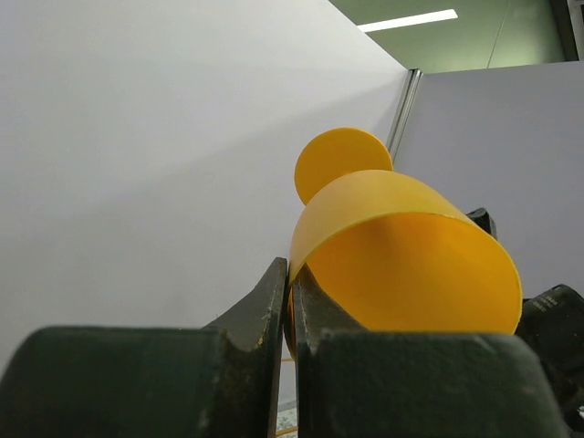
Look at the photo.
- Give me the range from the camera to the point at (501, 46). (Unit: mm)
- About 1948 mm.
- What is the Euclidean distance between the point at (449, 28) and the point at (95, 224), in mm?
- About 2217 mm.
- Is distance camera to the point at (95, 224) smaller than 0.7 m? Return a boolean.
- True
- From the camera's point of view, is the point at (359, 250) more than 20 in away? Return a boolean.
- False
